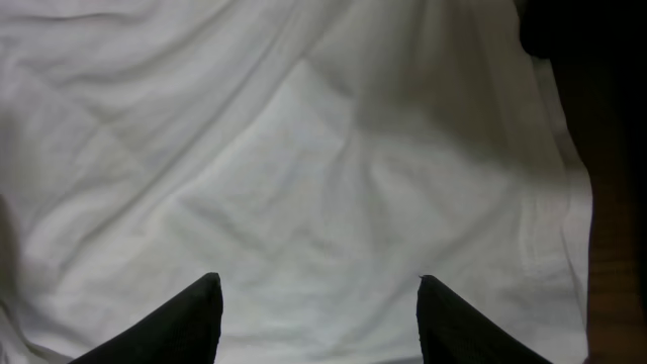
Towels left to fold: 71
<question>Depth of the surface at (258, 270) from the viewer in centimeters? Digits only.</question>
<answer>22.6</answer>
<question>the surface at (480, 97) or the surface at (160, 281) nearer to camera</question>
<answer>surface at (480, 97)</answer>
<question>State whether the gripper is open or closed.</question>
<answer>The gripper is open, with its two fingers apart.</answer>
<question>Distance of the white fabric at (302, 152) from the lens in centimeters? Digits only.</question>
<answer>20.7</answer>
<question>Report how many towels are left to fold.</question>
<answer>There are 71 towels left to fold.</answer>
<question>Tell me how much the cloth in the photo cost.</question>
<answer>I can't tell what the cloth cost from a photo.</answer>
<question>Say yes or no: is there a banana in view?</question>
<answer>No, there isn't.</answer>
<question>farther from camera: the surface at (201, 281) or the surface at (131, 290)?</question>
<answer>surface at (131, 290)</answer>
